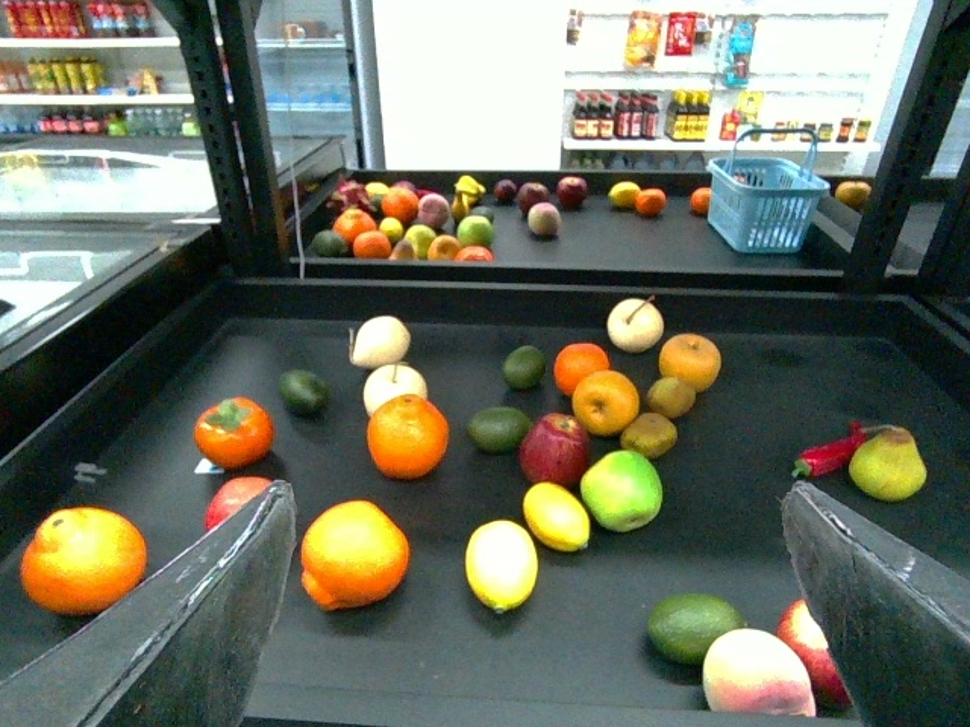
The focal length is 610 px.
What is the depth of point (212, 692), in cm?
7.7
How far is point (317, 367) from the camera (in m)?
0.939
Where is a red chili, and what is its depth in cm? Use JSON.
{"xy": [831, 452], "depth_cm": 72.5}
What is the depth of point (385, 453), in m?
0.687
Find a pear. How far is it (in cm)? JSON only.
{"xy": [887, 464], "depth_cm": 66.6}
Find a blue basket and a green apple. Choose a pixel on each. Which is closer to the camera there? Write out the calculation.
Blue basket: at (764, 196), depth ≈ 136.2 cm
Green apple: at (623, 489), depth ≈ 61.8 cm
Comparison: 61.8 < 136.2
Answer: green apple
